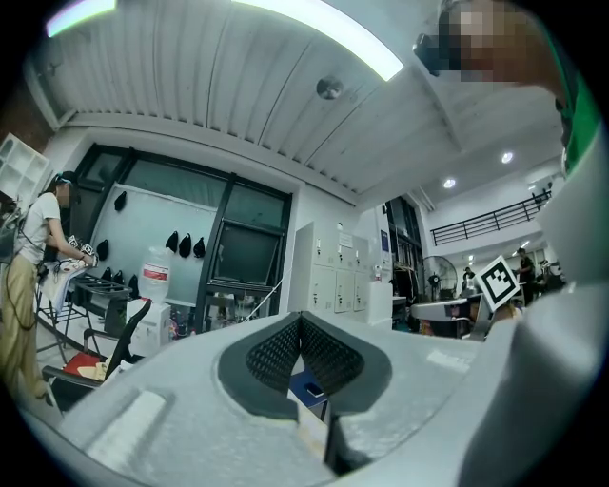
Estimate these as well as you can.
what depth is the surface at x=419, y=239 at
Give it in m.
~5.10 m
From this vantage point, how far off is the surface at x=259, y=256? Give it in m.
~2.00 m
distance from the surface at x=251, y=231 to the surface at x=414, y=203? Give it in m.
~6.67 m
I'd like the distance from the camera to the surface at x=387, y=187. Give it in m.
~2.10 m
Report the depth value at the surface at x=414, y=203. Give it in m.
~5.22 m
Check: the surface at x=251, y=231 nearer than 1 m to camera? Reply YES or NO.
NO
How far into the scene is the surface at x=236, y=278, counting from the camera? Give it in m.
~1.86 m
Please tell me the depth of the surface at x=360, y=145 as seen from the camera. Give it in m.
~1.59 m
